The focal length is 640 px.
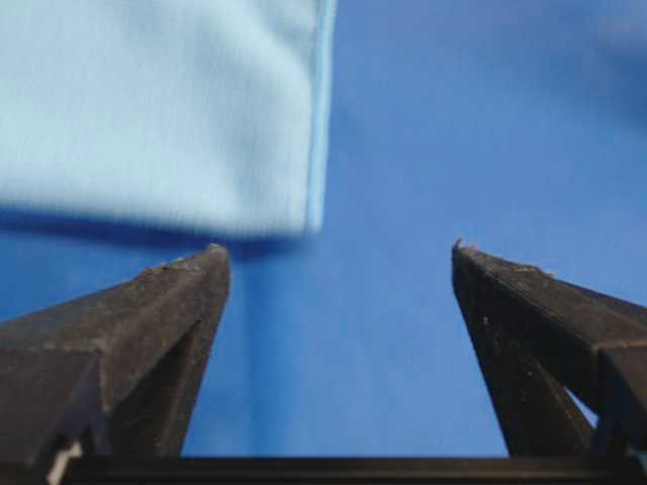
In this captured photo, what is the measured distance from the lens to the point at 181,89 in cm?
21.8

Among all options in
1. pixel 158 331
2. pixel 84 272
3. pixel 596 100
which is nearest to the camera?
pixel 158 331

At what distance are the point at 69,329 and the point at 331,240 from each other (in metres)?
0.142

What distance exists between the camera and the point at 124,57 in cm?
21.4

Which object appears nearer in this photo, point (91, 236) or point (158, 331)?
point (158, 331)

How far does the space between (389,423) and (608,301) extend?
0.432ft

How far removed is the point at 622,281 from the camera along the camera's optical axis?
0.260 metres

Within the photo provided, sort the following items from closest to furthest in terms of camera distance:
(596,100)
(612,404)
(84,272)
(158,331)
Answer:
1. (612,404)
2. (158,331)
3. (84,272)
4. (596,100)

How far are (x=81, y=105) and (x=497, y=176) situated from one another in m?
0.155

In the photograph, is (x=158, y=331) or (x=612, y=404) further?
(x=158, y=331)

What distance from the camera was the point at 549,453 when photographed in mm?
120

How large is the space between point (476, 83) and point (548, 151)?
0.040 meters

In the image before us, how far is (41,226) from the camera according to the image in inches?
8.28

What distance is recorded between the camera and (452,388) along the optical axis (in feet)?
0.779

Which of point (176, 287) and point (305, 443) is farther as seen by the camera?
point (305, 443)

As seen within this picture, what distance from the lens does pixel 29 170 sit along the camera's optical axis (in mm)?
205

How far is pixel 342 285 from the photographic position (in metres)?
0.233

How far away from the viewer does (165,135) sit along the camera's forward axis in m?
0.215

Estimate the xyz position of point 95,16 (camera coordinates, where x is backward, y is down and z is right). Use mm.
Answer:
(-213, -74, -72)

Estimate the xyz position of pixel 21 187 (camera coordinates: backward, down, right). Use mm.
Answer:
(-205, -16, -93)

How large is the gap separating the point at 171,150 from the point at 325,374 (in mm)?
94

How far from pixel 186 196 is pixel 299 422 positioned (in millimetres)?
87

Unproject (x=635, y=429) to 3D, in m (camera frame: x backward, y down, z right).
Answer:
(-0.086, 0.026, 0.043)
